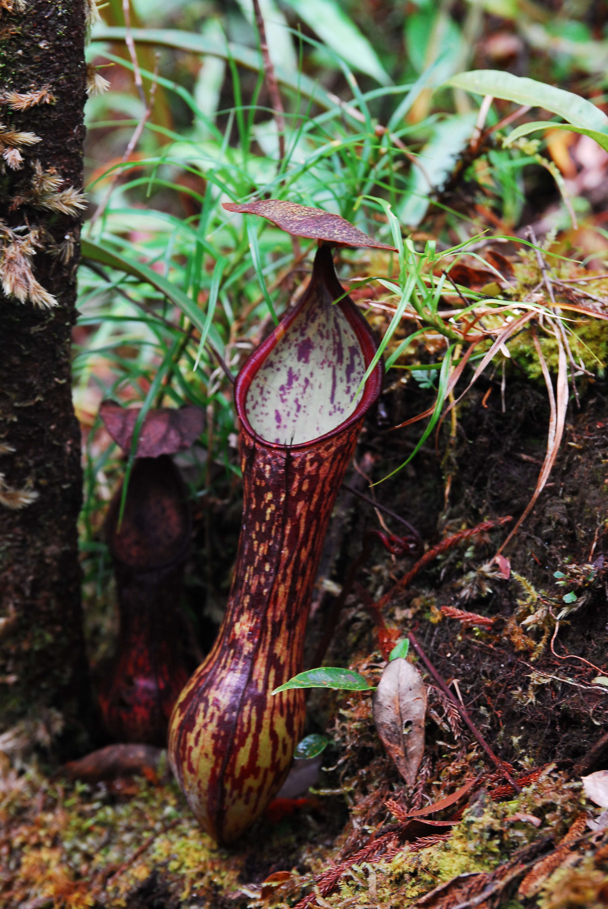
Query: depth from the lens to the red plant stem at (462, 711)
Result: Maybe 19.7 centimetres.
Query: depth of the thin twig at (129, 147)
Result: Maybe 24.4 centimetres.
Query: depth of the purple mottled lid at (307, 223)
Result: Maybe 18.4 centimetres.
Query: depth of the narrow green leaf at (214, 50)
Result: Maybe 32.2 centimetres.
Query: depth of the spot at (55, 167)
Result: Maybe 20.1 centimetres.
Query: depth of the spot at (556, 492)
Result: Maybe 21.1 centimetres.
